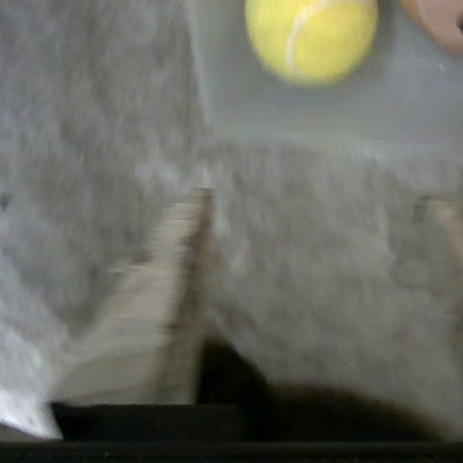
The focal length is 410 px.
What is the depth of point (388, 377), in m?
0.41
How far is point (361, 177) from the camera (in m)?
0.29
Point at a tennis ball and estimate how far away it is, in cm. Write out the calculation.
Pixel: (312, 34)
Opposite edges: (251, 43), (371, 43)
Apparent size = 371 − 251 = 120 px
Physical size ≈ 5.6 cm
Depth = focal length × physical size ÷ apparent size = 410 × 5.6 ÷ 120 = 19.1 cm
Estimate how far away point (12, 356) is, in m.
0.65
